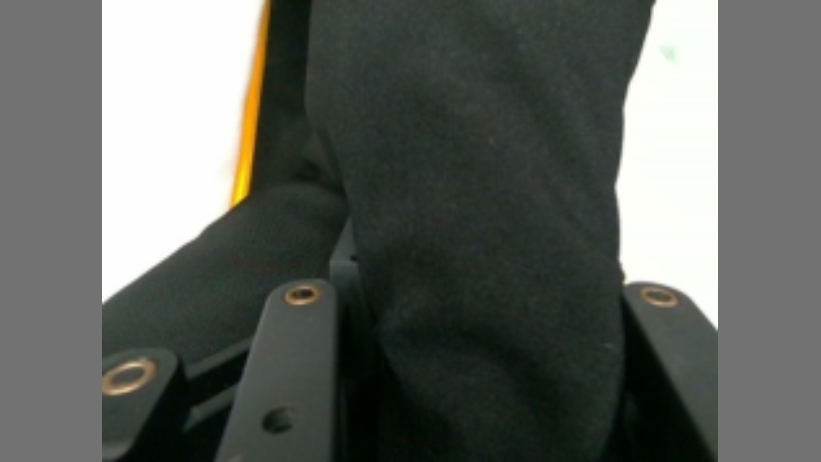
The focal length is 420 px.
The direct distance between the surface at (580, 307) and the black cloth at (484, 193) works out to 2.3 cm.
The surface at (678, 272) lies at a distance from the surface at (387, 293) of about 13.7 cm.
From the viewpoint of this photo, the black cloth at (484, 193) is 6.5 cm away.
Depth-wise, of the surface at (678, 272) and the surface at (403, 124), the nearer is the surface at (403, 124).
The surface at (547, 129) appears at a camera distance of 6.8 cm.
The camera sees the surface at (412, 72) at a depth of 6.9 cm.
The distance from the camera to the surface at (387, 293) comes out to 7.4 cm.
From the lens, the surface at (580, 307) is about 6.3 cm away.
